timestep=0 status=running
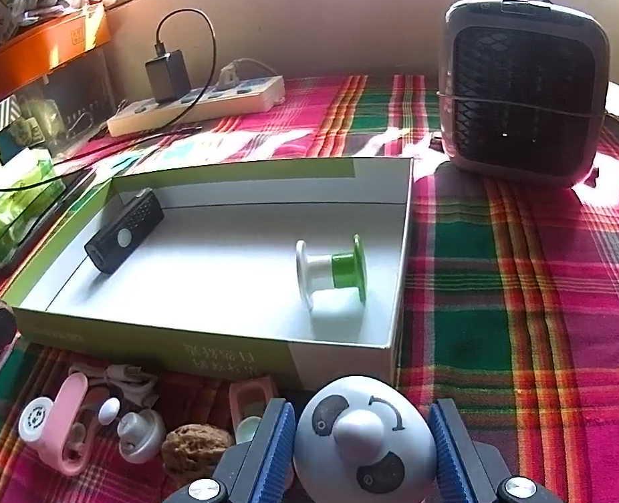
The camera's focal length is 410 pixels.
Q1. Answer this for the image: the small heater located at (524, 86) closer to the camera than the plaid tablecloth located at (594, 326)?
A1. no

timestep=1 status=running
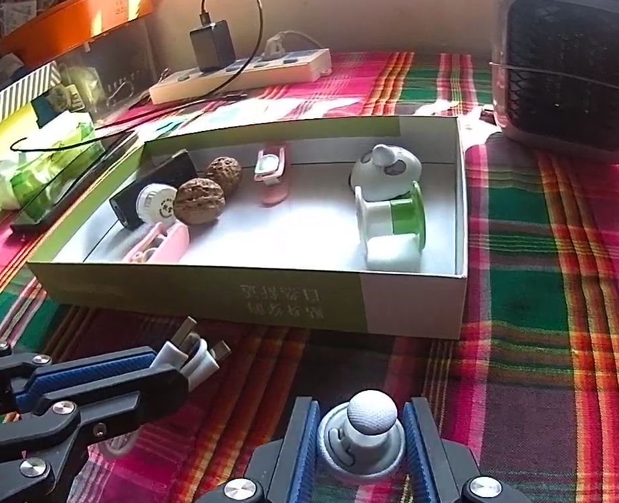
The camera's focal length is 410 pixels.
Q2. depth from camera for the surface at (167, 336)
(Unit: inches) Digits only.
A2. 7.5

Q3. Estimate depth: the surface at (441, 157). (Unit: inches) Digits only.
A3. 9.9

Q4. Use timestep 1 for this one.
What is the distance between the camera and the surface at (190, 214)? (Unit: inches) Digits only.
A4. 9.4

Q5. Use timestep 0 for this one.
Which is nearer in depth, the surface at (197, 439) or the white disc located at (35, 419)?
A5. surface at (197, 439)

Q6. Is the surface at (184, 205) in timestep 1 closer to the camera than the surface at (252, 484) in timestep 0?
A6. no

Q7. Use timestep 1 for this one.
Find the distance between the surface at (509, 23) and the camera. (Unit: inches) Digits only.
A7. 8.5

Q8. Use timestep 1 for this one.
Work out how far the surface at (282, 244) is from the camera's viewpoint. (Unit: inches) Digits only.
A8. 8.8

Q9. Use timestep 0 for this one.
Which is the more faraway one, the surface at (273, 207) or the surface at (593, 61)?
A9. surface at (273, 207)

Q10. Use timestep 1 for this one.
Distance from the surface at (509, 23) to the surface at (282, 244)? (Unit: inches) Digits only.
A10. 8.1

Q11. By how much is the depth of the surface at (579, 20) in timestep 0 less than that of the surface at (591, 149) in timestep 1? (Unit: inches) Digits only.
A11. 1.7

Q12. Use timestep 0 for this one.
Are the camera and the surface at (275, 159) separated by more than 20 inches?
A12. no

